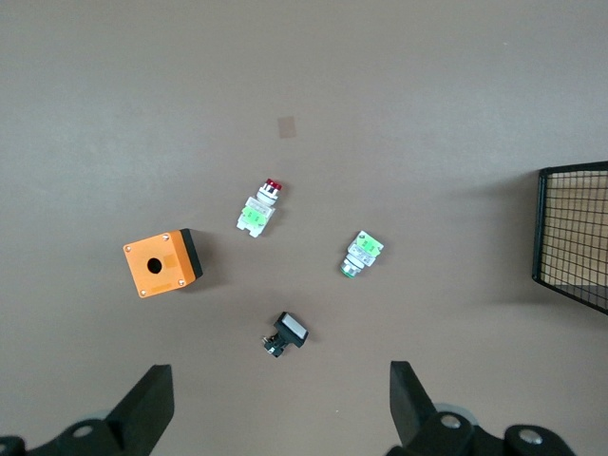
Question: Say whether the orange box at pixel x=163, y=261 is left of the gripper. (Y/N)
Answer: Y

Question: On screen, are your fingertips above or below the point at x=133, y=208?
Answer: below

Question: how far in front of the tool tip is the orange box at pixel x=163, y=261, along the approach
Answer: 33.1cm

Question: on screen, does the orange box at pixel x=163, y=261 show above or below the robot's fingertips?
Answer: above

